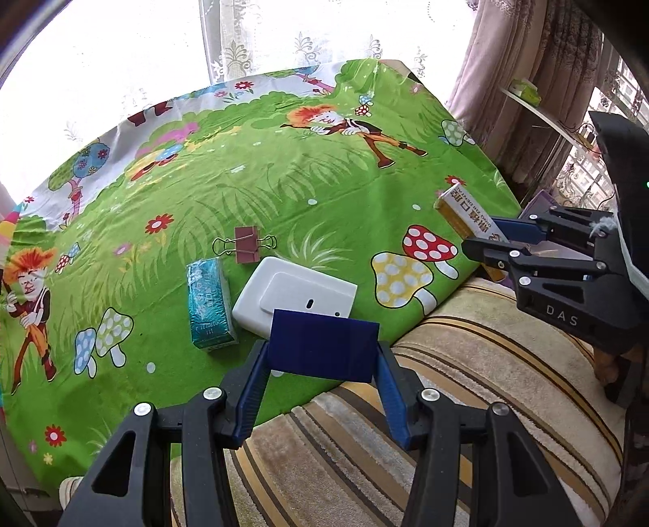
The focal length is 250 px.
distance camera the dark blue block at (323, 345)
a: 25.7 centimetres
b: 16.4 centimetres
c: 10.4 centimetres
c: 10.4 centimetres
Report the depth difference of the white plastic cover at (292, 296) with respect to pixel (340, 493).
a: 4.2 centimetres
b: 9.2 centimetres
b: 9.2 centimetres
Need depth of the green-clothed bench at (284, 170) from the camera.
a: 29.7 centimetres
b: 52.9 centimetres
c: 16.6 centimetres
a: 29.7 centimetres
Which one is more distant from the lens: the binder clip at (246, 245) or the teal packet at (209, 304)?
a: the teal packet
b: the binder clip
b: the binder clip
